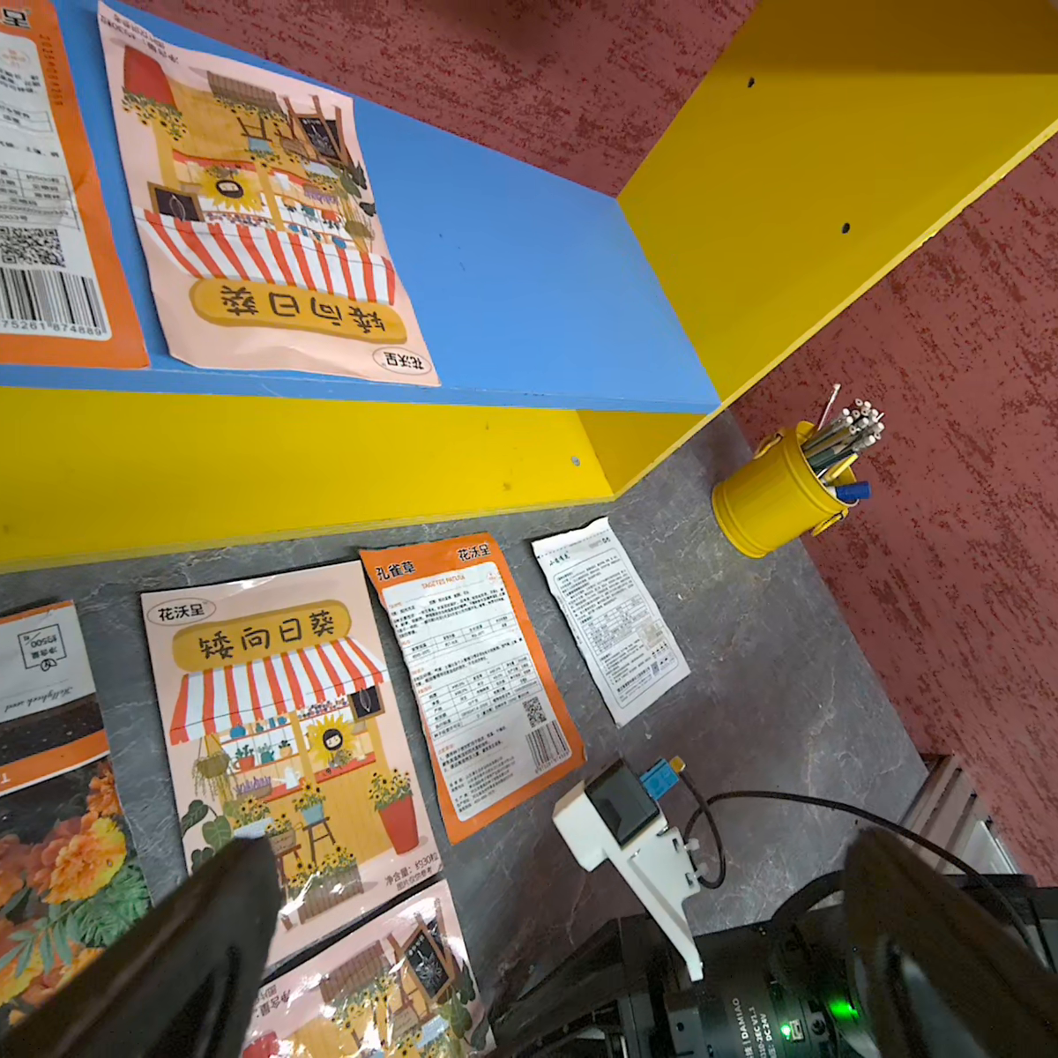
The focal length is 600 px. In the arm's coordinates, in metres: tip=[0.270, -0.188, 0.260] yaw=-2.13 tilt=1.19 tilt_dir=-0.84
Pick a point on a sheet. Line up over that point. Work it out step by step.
Sheet: at (491, 707)
Going straight down, the gripper lands at: (237, 946)
Gap right in the picture ≈ 0.115 m
Gap up in the picture ≈ 0.124 m
Picture right, in the arm's axes = (cos(yaw), sin(yaw)) = (cos(-2.13), sin(-2.13)) = (-0.531, -0.848)
Picture up, in the arm's axes = (-sin(yaw), cos(yaw)) = (0.848, -0.531)
Move = gap right · picture right + gap up · picture up = 0.115 · (-0.531, -0.848) + 0.124 · (0.848, -0.531) = (0.044, -0.163) m
Goal = tip + move = (0.270, -0.188) + (0.044, -0.163) = (0.314, -0.351) m
Distance to move = √(0.044² + (-0.163)²) = 0.169 m
Lined up to begin with (within 0.02 m)? 0.169 ≥ 0.02, so no
